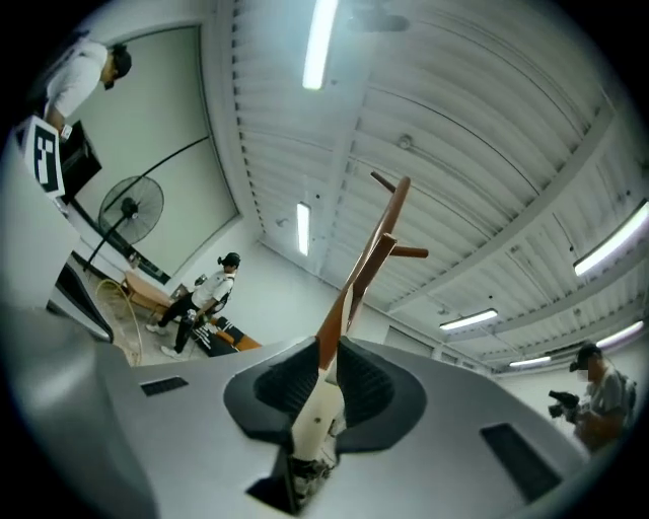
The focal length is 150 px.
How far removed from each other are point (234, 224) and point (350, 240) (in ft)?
10.835

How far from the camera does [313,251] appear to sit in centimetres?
443.9

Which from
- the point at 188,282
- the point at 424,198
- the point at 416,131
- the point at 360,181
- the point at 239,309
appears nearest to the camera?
the point at 416,131

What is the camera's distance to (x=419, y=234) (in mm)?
2390

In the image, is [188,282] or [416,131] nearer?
[416,131]

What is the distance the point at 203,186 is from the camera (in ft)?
9.405

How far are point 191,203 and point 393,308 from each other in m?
6.084

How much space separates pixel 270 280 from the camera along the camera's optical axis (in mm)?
4909

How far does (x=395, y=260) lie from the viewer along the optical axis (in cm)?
311.0

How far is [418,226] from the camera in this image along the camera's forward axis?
2.292m

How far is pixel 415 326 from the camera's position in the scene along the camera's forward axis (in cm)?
448.2

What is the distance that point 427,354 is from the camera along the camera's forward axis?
14.722 ft

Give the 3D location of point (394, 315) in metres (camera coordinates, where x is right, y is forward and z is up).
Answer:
(2.288, 4.688, -1.891)

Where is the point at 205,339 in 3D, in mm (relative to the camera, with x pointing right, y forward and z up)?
(-2794, 2781, -1861)

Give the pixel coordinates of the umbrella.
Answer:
(315, 414)

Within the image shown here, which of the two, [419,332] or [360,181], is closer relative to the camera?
[360,181]

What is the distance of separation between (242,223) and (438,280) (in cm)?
526.5

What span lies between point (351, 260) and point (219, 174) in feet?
13.091
